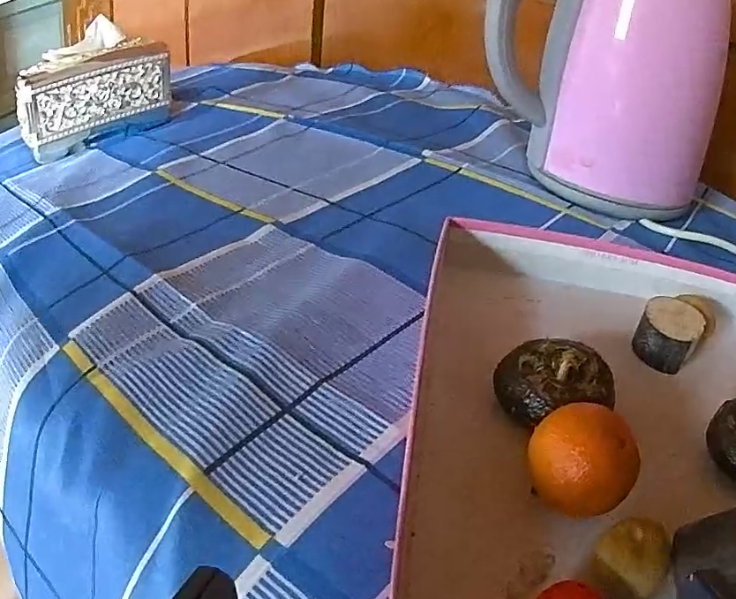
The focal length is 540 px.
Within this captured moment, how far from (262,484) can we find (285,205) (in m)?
0.231

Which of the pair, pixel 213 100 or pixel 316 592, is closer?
pixel 316 592

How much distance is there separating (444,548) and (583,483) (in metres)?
0.049

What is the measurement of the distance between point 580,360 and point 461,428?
53mm

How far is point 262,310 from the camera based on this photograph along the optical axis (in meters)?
0.266

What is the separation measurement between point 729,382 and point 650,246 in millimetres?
138

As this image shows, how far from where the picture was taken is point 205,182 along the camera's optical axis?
41.3 cm

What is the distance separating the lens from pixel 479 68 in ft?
2.043

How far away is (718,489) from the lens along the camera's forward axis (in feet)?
0.570

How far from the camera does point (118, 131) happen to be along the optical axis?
1.757 feet

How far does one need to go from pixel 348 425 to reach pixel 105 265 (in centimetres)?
19.8

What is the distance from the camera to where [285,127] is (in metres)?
0.517

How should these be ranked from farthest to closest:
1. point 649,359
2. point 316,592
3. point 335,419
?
point 649,359
point 335,419
point 316,592

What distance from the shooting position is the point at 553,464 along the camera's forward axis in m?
0.155

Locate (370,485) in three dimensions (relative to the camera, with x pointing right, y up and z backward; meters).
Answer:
(0.000, -0.064, -0.179)

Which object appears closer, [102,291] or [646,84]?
[102,291]

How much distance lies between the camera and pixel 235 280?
290 mm

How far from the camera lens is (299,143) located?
0.478 meters

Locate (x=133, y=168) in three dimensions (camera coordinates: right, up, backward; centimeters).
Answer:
(-21.2, 12.5, -45.0)

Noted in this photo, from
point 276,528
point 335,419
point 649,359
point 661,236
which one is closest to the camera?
point 276,528

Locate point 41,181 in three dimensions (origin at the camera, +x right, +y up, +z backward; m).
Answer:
(-0.312, 0.127, -0.444)

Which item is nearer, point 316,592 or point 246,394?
point 316,592

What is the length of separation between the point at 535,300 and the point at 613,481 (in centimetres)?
13.6
